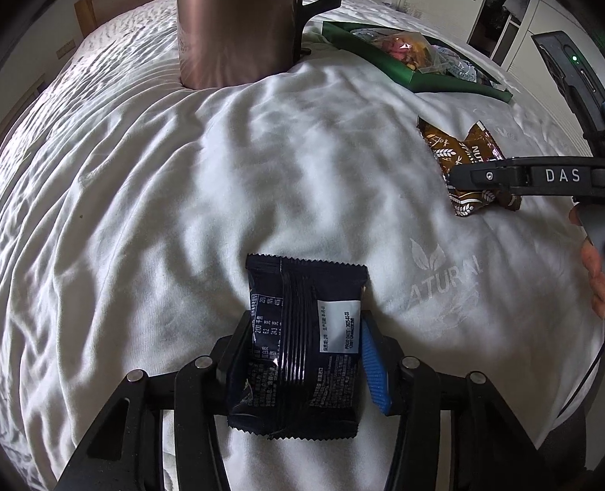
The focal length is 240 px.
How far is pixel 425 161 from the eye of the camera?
15.1 cm

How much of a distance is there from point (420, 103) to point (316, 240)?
0.624ft

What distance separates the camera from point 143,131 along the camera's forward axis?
14.7cm

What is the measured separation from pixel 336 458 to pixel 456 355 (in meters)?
0.079

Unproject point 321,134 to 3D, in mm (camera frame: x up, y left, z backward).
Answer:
(74, -12, -149)

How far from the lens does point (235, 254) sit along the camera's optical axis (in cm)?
11.3

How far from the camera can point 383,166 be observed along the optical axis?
0.143 meters

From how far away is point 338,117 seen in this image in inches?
6.24

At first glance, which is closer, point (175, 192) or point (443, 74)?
point (175, 192)

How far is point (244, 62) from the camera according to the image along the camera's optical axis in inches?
7.64

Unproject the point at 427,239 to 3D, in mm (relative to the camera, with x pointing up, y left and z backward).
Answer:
(4, -71, -123)

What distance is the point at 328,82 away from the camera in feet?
0.620

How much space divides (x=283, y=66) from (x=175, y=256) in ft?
0.793

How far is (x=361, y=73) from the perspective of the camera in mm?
209

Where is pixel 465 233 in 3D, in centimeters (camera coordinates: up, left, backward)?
(0.9, -10.5, -12.9)

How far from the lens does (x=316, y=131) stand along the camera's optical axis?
0.492ft

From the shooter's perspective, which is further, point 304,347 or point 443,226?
point 443,226

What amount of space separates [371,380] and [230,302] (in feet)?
0.227

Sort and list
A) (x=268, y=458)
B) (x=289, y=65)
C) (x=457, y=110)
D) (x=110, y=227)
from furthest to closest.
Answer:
(x=289, y=65) → (x=457, y=110) → (x=110, y=227) → (x=268, y=458)

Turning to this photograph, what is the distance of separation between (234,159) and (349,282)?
0.099 metres

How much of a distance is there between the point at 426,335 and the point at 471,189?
102 millimetres

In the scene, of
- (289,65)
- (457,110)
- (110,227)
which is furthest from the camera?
(289,65)
